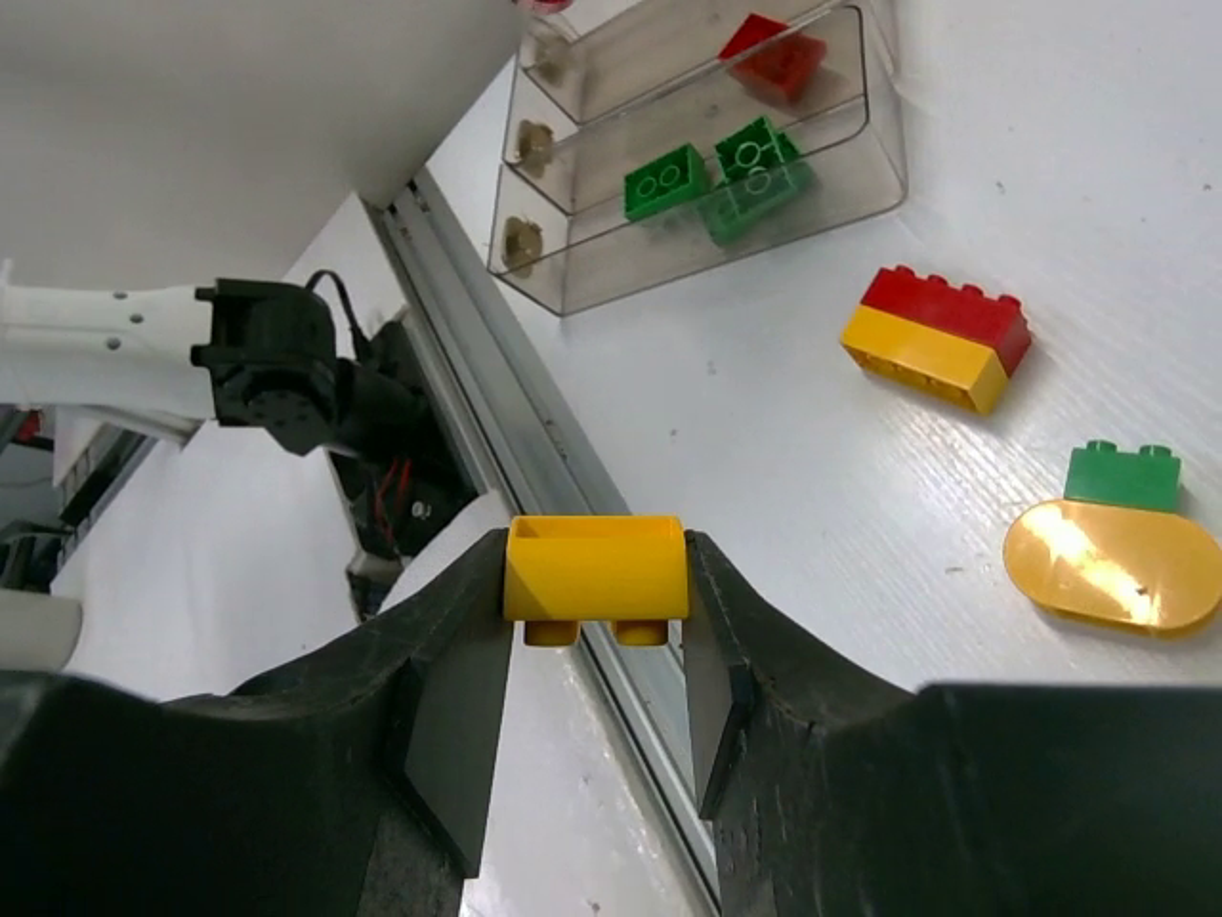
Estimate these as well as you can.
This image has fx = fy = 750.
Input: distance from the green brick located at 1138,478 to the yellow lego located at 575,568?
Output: 21.6 cm
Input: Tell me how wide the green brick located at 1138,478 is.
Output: 1.8 cm
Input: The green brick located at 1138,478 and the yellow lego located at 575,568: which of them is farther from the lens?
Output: the green brick
